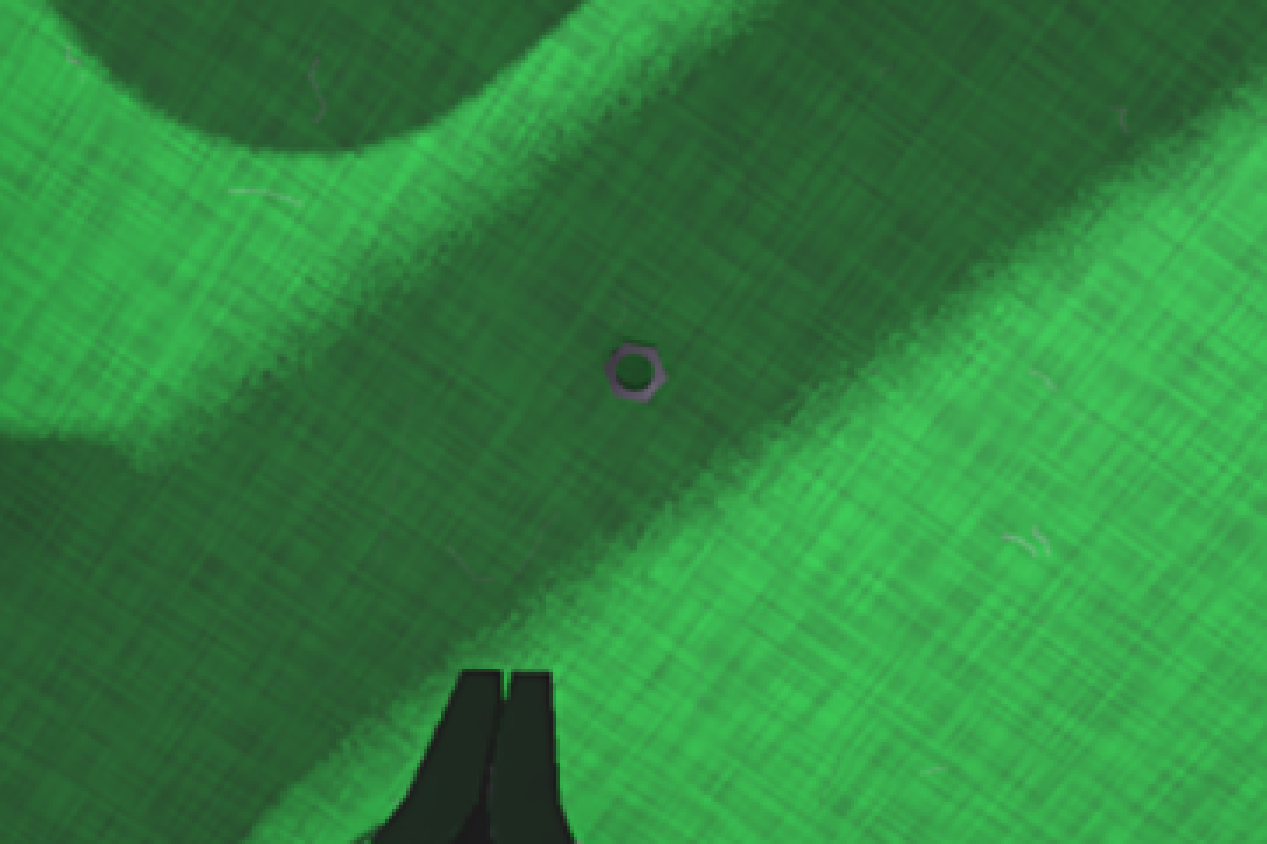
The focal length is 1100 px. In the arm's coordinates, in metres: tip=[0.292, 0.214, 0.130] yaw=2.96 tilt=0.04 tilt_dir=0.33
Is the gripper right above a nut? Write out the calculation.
Nut: pixel (635, 390)
Going straight down, the gripper lands at: (559, 521)
Offset right in the picture ≈ 0.014 m
Offset up in the picture ≈ 0.026 m
Picture right, in the arm's axes = (cos(yaw), sin(yaw)) = (cos(2.96), sin(2.96)) = (-0.984, 0.181)
Picture up, in the arm's axes = (-sin(yaw), cos(yaw)) = (-0.181, -0.984)
Move = offset right × picture right + offset up × picture up = 0.014 × (-0.984, 0.181) + 0.026 × (-0.181, -0.984) = (-0.018, -0.023) m
Goal = tip + move = (0.292, 0.214) + (-0.018, -0.023) = (0.274, 0.191) m
Distance to move = √((-0.018)² + (-0.023)²) = 0.029 m
Lined up (within 0.02 m)? 0.029 ≥ 0.02, so no
